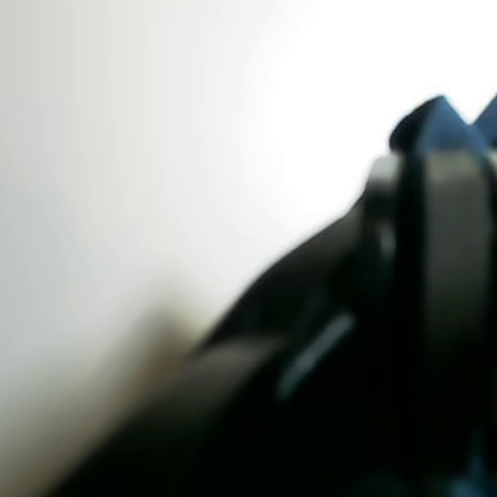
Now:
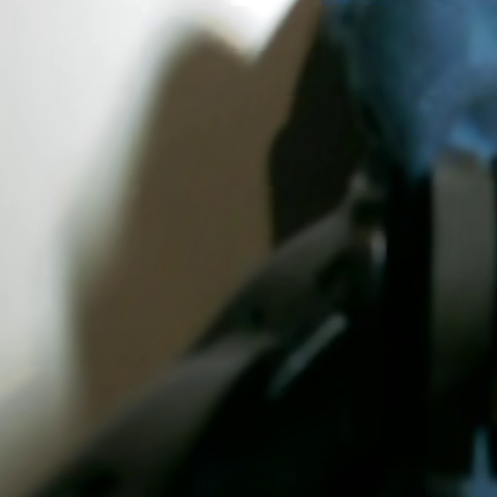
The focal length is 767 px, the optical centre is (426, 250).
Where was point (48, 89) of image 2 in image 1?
[299, 173]
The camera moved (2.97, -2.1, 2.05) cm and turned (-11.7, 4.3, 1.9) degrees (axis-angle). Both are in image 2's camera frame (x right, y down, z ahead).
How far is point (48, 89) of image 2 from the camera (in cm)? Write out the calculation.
Same point in image 1: (299, 173)
Lens distortion: small
Corrected for the turn = (299, 173) rotated by (11.7, -4.3, -1.9) degrees = (227, 12)
Parallax in x = 227 - 48 = 179 px
Pixels from centre = 227 - 426 = -199 px
Depth = (focal length × move right - pixels from centre × move ahead) / parallax = (767 × 2.97 - (-199) × 2.05) / 179 = (2277.99 - (-407.95)) / 179 = 2685.94 / 179 = 15.0 cm
